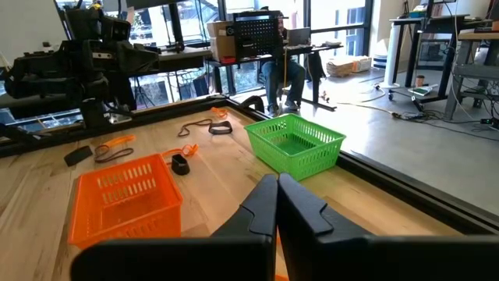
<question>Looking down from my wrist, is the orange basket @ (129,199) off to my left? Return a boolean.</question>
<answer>true</answer>
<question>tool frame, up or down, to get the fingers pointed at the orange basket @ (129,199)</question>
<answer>down</answer>
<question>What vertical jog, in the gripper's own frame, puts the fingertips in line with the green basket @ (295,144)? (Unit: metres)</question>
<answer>down 0.127 metres</answer>
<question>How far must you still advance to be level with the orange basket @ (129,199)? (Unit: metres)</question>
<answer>0.230 metres</answer>
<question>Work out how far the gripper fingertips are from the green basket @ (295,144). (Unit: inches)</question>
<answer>15.7 inches</answer>
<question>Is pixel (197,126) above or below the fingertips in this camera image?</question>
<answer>above</answer>
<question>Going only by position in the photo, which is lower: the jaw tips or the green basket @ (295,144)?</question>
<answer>the jaw tips</answer>
